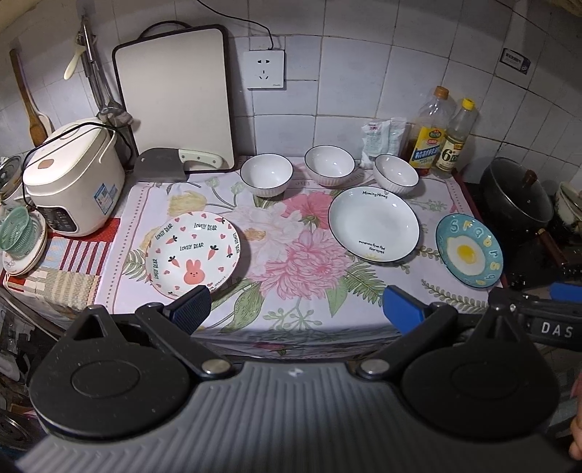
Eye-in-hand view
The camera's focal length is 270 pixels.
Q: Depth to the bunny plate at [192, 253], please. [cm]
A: approximately 52.5 centimeters
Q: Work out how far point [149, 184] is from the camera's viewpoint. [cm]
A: approximately 63.3 centimeters
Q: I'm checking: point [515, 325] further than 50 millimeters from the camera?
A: yes
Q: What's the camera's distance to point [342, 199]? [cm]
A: approximately 59.5 centimeters
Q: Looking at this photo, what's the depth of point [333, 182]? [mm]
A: approximately 607 millimeters
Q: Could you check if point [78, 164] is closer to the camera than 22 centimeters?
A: no
